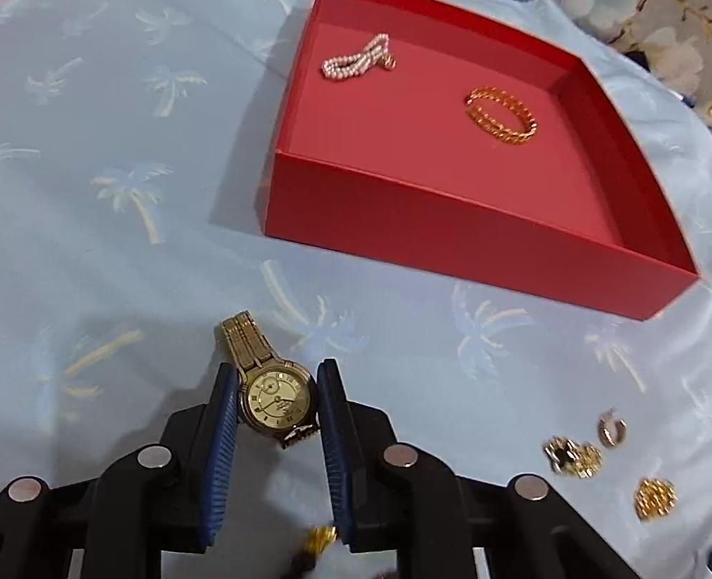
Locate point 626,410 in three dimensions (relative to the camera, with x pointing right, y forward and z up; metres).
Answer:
(0.146, 0.194, -0.065)

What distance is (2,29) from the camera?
0.225 m

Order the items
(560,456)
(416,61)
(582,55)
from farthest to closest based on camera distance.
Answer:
(582,55) → (416,61) → (560,456)

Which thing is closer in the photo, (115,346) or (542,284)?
(115,346)

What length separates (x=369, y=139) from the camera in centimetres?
24.1

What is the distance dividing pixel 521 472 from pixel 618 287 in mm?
110

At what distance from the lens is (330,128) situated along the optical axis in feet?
0.779

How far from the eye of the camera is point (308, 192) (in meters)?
0.162

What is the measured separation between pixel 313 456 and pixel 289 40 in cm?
28.1

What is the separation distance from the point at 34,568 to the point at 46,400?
0.103m

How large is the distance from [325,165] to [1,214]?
6.05 inches

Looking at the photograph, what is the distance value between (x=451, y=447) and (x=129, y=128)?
0.727 ft

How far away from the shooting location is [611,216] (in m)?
0.276

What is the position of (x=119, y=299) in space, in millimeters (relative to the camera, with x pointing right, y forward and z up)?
(-91, 151, -5)

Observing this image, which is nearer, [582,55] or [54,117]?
[54,117]

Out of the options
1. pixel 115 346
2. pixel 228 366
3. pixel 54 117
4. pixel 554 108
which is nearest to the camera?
pixel 228 366

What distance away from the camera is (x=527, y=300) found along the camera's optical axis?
0.211m

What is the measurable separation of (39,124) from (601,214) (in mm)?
367

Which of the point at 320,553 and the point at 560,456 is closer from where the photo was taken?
the point at 320,553

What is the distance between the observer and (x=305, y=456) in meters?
0.143

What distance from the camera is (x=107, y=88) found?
0.215 metres

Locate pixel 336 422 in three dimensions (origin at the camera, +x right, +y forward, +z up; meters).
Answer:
(-0.003, 0.090, -0.028)

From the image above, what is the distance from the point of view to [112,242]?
16.3 centimetres
